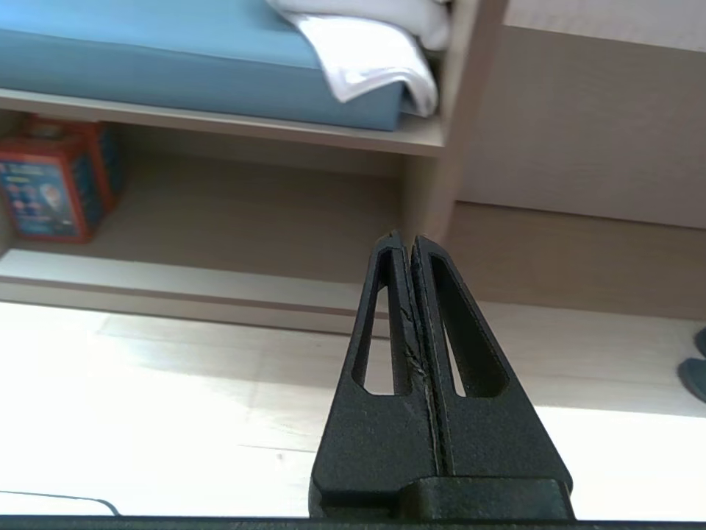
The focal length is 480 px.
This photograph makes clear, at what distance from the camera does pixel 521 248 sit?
1.207 meters

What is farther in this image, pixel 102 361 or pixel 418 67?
pixel 102 361

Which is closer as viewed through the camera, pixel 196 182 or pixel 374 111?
pixel 374 111

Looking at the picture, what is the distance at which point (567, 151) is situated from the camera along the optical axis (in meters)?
1.218

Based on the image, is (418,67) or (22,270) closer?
(418,67)

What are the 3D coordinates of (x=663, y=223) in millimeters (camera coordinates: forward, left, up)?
(1335, -906, 121)

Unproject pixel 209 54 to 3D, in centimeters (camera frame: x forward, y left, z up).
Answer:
(64.7, 19.2, 28.3)

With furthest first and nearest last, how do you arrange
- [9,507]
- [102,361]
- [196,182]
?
[196,182], [102,361], [9,507]

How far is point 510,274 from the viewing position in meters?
1.132

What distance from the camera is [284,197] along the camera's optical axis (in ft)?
3.778

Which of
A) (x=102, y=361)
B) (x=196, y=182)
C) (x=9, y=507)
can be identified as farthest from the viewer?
(x=196, y=182)

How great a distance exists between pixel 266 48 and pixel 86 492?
68.1 centimetres

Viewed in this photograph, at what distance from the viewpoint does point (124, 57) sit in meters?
0.648

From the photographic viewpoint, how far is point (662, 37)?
561mm

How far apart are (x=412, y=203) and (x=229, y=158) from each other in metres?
0.557

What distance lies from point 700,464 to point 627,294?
424 millimetres

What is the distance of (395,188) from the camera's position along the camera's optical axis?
1.221m

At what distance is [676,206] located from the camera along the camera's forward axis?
4.258 ft

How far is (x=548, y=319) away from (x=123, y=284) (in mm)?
875

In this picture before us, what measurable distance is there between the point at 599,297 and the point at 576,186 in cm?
34.9

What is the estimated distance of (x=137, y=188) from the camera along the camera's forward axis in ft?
3.673

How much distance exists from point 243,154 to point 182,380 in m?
0.631

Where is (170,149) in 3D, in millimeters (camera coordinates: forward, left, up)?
(1243, 467, 297)
